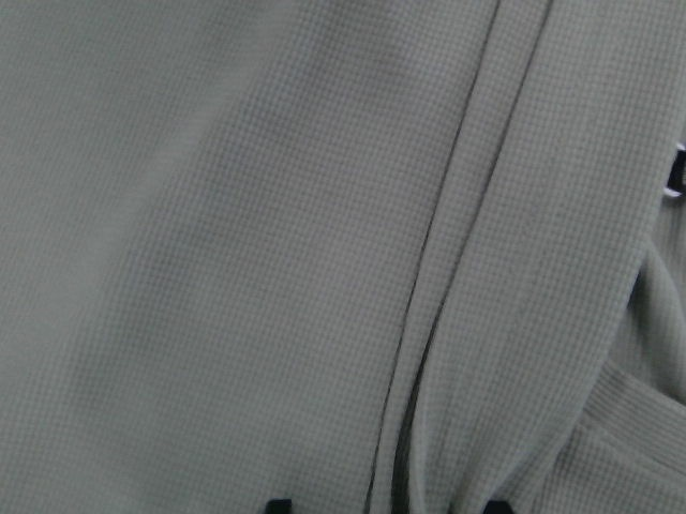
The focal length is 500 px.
Question: depth of the spot at pixel <358, 434>
Measure in meters.
Answer: 0.145

Question: Is the spot at pixel <85, 222> nearer than 0.07 m to the camera or not?
Answer: No

Question: Looking at this photo, what's the depth of the spot at pixel <430, 471> in meters?
Answer: 0.143

Question: Depth to the spot at pixel <614, 146>, please. Measure in meters.
Answer: 0.146

